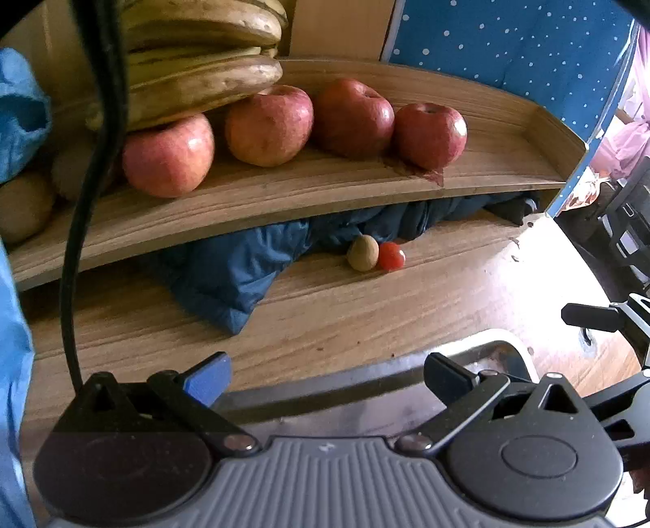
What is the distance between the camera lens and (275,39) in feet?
0.48

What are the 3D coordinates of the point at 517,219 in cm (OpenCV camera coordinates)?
(25.3, -8.3, 33.8)

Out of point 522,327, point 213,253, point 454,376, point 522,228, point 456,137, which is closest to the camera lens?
point 454,376

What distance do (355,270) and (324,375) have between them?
0.10 m

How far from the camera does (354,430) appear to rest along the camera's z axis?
18.5 centimetres

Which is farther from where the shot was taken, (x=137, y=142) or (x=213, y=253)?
(x=213, y=253)

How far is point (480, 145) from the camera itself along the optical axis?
0.31 metres

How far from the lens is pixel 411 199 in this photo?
0.776 ft

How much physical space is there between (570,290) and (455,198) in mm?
211

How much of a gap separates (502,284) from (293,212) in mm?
229

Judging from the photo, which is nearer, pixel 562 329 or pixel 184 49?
pixel 184 49

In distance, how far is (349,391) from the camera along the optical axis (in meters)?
0.19

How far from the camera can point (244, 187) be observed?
200 mm

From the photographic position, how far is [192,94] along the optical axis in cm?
12.7

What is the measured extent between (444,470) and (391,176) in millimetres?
224

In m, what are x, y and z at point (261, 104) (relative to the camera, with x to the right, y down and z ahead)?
(-0.044, -0.117, 0.170)

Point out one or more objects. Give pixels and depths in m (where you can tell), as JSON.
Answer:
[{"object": "wooden shelf", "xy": [325, 187], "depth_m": 0.213}, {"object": "black cable", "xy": [81, 203]}, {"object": "crumpled dark blue cloth", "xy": [244, 268], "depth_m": 0.199}, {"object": "kiwi", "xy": [362, 253], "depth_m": 0.245}, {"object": "small red tomato", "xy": [391, 256], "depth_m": 0.253}, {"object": "metal tray", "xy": [366, 390], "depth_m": 0.196}]

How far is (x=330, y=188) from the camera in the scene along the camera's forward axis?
0.699ft
